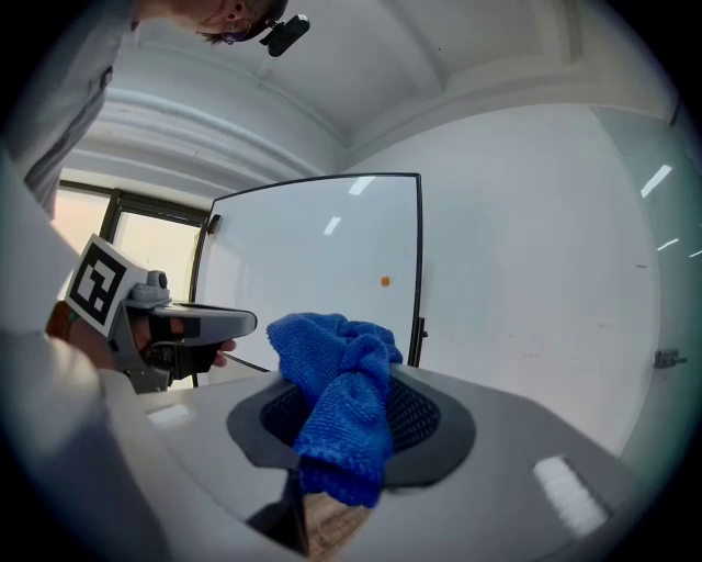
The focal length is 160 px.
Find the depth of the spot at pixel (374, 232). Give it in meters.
The spot at pixel (374, 232) sits about 0.621 m away.
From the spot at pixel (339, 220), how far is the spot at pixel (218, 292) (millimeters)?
Best guess: 739 mm.
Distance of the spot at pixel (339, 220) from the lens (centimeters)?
65.3 cm.
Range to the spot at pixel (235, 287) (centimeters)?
Estimated at 72.3 cm.
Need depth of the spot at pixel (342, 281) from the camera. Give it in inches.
24.5 in, roughly.
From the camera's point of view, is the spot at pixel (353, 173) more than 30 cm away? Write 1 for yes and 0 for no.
1
